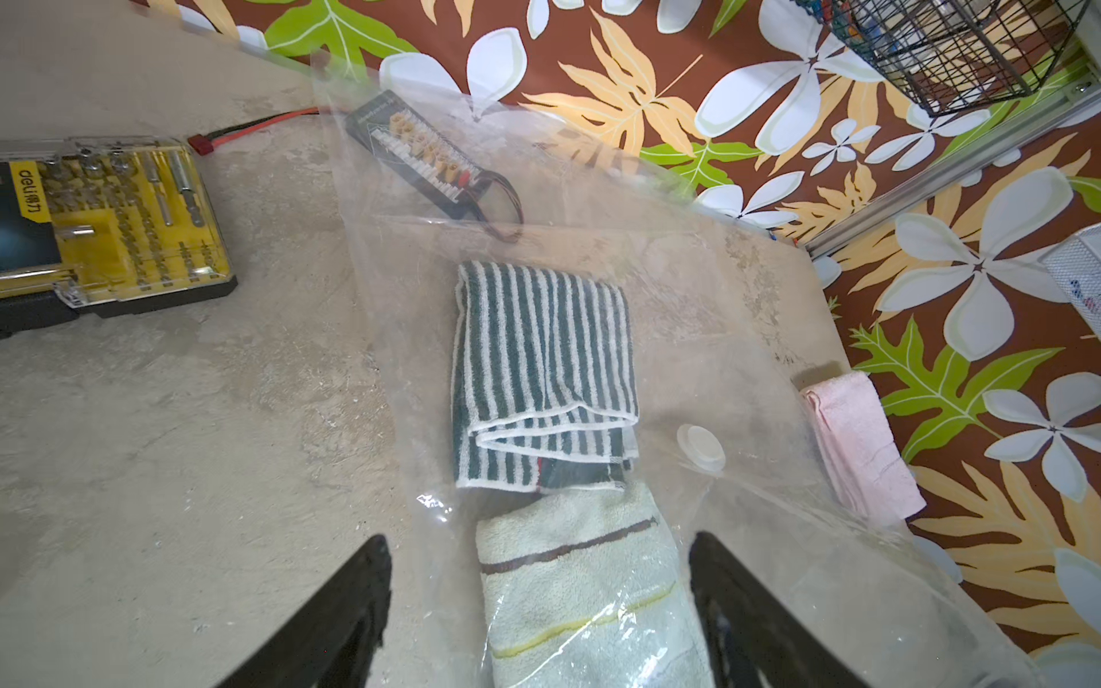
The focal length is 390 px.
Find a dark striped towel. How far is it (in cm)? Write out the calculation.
Pixel: (537, 356)
Endpoints: (540, 490), (550, 269)
Size in pixels = sqrt((550 - 540)^2 + (490 - 269)^2) = 221 px
Real size ≈ 19.9 cm
Distance = focal length * real size / size in pixels = 390 * 19.9 / 221 = 35.1 cm
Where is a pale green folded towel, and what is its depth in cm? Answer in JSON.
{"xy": [572, 571], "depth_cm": 29.7}
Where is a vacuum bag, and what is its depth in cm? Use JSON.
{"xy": [715, 311], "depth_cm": 56.0}
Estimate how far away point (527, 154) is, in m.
0.499
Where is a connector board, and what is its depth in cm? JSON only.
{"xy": [422, 159], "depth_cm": 40.2}
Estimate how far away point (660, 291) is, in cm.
52.0
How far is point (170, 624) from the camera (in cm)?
22.3
